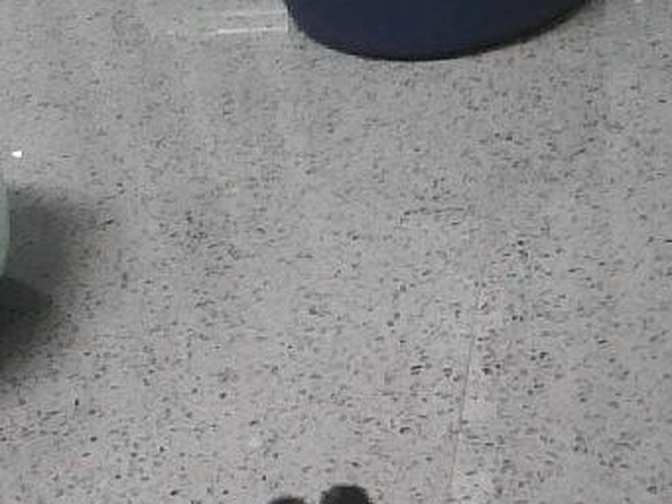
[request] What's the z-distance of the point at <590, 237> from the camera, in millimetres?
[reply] 340 mm
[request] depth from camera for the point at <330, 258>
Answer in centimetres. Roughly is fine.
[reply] 35 cm
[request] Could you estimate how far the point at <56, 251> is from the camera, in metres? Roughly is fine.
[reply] 0.38 m
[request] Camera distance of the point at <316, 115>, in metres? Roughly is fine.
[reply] 0.42 m
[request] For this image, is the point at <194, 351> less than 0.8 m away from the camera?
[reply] yes
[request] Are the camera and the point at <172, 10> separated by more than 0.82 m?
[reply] no
